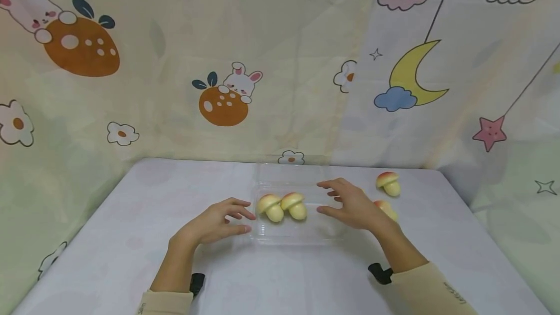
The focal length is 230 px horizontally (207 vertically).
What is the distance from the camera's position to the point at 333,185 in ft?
1.63

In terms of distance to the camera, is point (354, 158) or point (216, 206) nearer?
point (216, 206)

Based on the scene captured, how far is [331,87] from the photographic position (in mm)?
613

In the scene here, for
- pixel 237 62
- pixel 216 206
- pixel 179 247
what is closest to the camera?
pixel 179 247

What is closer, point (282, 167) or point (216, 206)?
point (216, 206)

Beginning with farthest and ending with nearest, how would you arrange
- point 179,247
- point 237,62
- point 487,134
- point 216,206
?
point 487,134 > point 237,62 > point 216,206 > point 179,247

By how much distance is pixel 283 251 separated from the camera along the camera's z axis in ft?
1.70

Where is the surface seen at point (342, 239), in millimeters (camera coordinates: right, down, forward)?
(146, 213, 544)

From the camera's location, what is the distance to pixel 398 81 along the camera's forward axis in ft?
1.95

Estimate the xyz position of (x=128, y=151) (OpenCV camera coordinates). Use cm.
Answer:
(-46.3, -2.1, 71.0)

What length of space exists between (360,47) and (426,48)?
5.65 inches

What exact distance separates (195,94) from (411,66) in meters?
0.54

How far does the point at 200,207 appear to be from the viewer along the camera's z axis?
62.0 centimetres

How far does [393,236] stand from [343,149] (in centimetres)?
39.9

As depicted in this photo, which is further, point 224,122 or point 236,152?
point 236,152

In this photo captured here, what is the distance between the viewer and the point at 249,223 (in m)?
0.58

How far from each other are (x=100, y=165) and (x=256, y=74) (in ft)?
1.61

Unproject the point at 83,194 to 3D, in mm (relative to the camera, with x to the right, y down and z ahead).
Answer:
(-484, 102, 569)

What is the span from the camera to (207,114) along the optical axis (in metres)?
0.64

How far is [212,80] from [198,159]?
0.31 meters

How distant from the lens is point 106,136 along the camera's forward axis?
0.63 metres

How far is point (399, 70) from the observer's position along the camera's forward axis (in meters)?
0.57

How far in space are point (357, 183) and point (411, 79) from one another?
34.0 centimetres
